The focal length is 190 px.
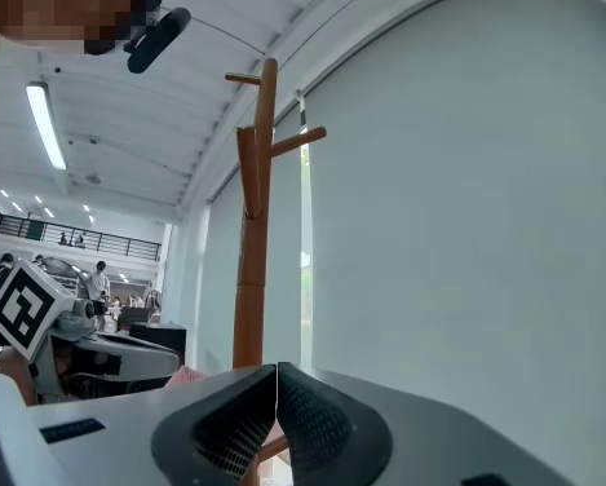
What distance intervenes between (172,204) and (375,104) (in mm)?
3294

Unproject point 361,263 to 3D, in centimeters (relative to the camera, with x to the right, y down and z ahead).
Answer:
(19.3, 6.4, 64.1)

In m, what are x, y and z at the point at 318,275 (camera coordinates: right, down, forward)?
(0.062, 0.128, 0.757)

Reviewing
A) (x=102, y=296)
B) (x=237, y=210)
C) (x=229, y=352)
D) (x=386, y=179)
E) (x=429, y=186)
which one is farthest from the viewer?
(x=102, y=296)

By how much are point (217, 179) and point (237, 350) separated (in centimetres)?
224.8

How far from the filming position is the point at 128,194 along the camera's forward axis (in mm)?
2395

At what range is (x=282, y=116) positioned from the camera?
4.450 feet

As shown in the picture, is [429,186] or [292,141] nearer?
[292,141]

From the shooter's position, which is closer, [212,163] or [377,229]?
[377,229]

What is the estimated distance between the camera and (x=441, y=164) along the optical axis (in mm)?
521

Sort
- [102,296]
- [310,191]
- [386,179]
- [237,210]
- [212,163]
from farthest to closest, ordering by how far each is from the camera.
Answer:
[102,296] → [212,163] → [237,210] → [310,191] → [386,179]

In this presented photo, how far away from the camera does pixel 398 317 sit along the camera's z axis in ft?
1.661

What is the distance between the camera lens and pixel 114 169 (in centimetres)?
187.1

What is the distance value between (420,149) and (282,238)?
0.703 metres

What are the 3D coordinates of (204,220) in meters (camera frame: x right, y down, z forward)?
(-1.244, -0.313, 2.309)

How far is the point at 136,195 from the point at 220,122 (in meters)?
2.070

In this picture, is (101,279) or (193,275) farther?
(101,279)

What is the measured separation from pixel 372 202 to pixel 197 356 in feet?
7.108

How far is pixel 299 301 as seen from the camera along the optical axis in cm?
79.4

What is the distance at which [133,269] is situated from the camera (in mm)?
3678

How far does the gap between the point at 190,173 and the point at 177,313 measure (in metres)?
1.814

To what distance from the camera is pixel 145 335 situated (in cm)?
95.7

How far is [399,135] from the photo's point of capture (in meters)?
0.640
